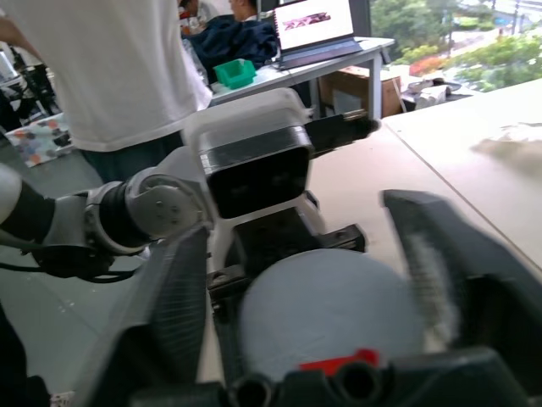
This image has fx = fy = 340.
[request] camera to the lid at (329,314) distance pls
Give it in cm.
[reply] about 9.0 cm
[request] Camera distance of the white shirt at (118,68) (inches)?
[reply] about 35.0 in
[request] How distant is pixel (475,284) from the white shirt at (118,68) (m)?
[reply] about 1.005 m
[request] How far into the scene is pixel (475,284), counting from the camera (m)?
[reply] about 0.065 m
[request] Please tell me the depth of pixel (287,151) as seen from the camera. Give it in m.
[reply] about 0.117 m
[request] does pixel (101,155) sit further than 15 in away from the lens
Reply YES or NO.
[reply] YES
